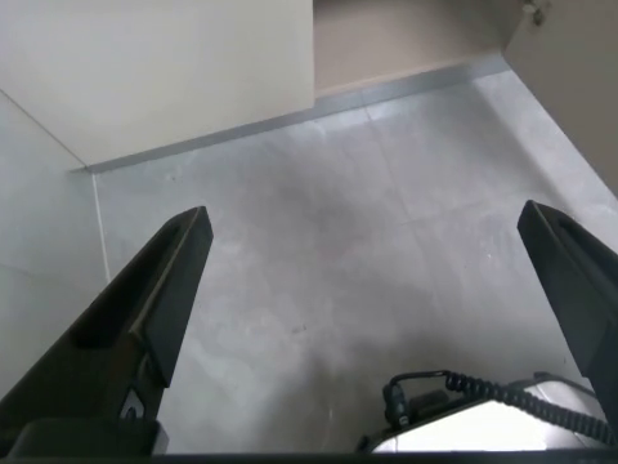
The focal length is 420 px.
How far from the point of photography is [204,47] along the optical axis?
514mm

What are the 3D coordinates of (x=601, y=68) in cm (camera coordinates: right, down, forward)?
(44.0, -24.5, 60.0)

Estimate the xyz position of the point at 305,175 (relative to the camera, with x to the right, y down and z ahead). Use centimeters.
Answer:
(-0.4, -10.2, 76.8)

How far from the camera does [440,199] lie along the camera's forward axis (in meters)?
0.769

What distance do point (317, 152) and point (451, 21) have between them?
1.114 ft

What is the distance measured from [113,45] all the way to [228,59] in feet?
0.430

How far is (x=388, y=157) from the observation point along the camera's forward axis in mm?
786

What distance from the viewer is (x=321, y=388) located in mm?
690

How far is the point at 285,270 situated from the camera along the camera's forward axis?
72.1cm

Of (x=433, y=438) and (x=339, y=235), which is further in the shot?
(x=339, y=235)

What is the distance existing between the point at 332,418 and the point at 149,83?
0.564 metres

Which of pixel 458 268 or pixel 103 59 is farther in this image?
pixel 458 268

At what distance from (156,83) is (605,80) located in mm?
643

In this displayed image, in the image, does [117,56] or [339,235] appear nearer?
[117,56]

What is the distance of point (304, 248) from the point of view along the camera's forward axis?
2.402 feet

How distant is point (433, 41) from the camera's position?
29.09 inches

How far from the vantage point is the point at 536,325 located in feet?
2.360

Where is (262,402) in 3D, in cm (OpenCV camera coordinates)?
(-7.5, 27.8, 68.5)

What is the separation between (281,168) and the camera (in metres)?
0.769

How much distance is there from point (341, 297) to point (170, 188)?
352 mm

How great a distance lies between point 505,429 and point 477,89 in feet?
2.111
